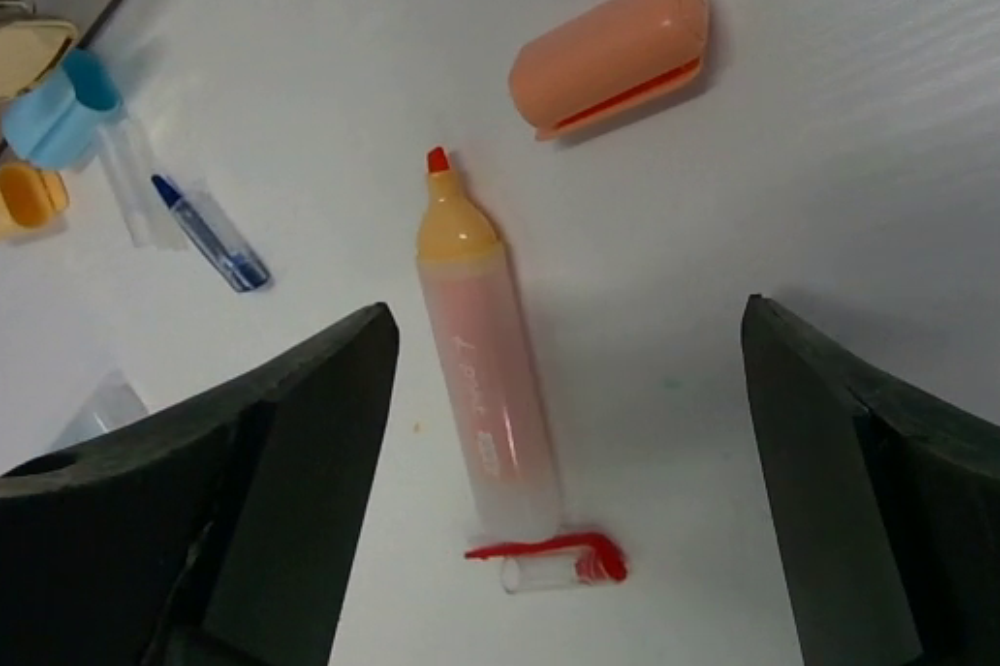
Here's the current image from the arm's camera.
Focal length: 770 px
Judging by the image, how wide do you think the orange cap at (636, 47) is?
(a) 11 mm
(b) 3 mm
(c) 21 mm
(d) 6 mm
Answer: (c)
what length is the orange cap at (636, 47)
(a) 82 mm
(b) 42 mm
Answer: (b)
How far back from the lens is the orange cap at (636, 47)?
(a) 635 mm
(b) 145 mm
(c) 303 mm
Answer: (b)
